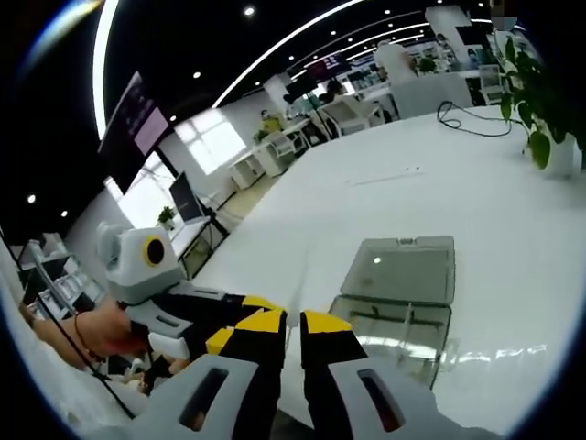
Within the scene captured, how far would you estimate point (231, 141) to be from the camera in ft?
16.517

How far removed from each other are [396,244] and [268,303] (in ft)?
0.752

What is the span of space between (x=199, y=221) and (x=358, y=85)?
5984 millimetres

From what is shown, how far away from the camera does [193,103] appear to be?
3.831 m

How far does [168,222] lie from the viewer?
261.8 centimetres

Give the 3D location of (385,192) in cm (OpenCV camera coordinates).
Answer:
(23.3, -8.2, 45.4)

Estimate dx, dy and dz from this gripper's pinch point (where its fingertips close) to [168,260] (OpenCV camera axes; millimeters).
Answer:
(-128, -25, 37)

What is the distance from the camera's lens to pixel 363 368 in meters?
0.053

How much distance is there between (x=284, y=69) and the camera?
4483 millimetres

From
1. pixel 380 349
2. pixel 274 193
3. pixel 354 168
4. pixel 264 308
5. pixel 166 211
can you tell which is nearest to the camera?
pixel 264 308

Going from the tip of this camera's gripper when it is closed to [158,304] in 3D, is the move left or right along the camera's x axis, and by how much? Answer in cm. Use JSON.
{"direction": "left", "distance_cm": 12.9}

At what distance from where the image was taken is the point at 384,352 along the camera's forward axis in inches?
7.56

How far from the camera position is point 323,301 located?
0.317m

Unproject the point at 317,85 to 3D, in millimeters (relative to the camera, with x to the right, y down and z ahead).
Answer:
(415, -2459, 2790)

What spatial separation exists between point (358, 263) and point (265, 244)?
34.0 cm

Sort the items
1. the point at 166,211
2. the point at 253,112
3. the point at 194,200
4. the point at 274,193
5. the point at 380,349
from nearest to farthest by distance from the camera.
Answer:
the point at 380,349 → the point at 194,200 → the point at 274,193 → the point at 166,211 → the point at 253,112

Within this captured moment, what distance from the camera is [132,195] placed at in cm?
334.8

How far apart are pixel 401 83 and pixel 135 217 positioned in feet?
16.618

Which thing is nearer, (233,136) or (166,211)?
(166,211)

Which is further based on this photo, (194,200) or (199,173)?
(199,173)

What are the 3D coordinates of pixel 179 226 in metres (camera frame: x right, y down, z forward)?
(-1.388, 0.032, 2.076)

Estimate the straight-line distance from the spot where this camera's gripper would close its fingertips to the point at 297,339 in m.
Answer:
0.202

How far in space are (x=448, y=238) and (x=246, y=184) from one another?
15.932 ft

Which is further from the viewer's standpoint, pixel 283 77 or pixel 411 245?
pixel 283 77

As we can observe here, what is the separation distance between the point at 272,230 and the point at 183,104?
4.949 m

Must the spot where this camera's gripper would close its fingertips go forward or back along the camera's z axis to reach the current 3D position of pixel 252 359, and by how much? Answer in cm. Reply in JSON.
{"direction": "back", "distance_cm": 7.2}

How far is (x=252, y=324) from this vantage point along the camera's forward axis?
78 mm
